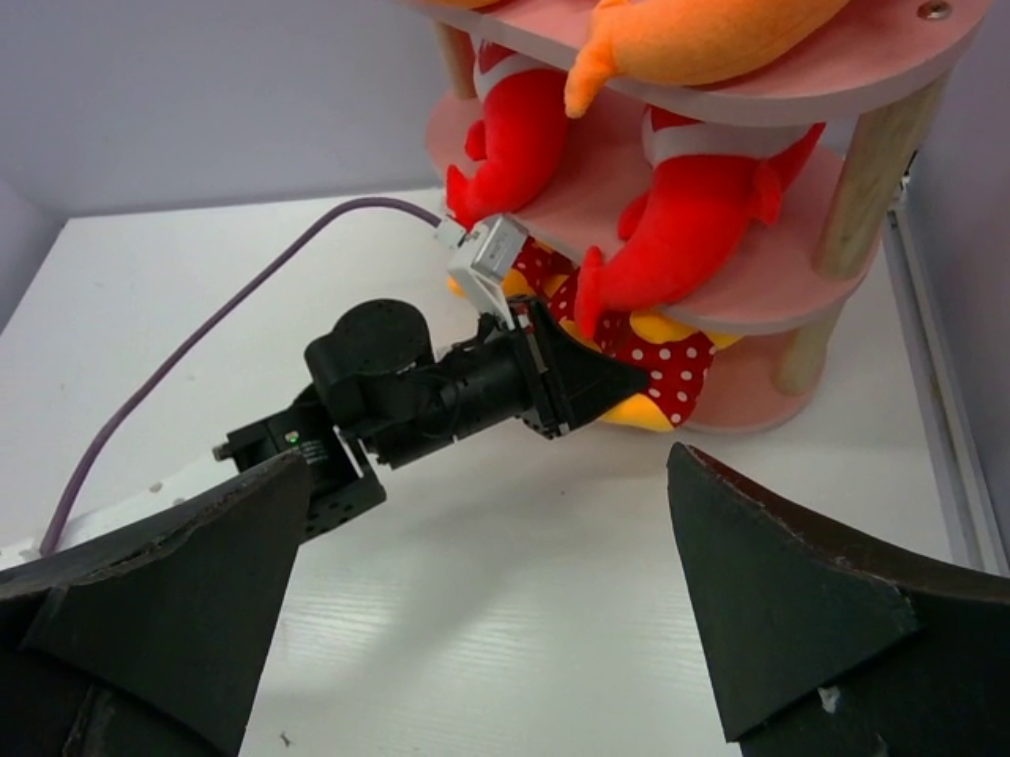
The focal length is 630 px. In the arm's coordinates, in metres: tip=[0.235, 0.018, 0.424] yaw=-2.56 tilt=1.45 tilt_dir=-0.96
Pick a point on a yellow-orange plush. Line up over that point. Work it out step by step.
Yellow-orange plush: pixel (688, 43)
Spot straight below the gripper: (613, 683)
Error right in the image ≈ 0.075 m
Error up in the image ≈ 0.173 m
Image right, in the arm's axes = (cos(yaw), sin(yaw)) = (cos(-2.56), sin(-2.56)) = (-0.836, -0.549)
Image up, in the arm's axes = (-sin(yaw), cos(yaw)) = (0.549, -0.836)
Move = error right × image right + error up × image up = 0.075 × (-0.836, -0.549) + 0.173 × (0.549, -0.836) = (0.032, -0.186) m
New position = tip + move = (0.235, 0.018) + (0.032, -0.186) = (0.267, -0.168) m
Length of the move = √(0.032² + (-0.186)²) = 0.189 m
Lined up before moving (within 0.02 m)? 0.189 ≥ 0.02, so no
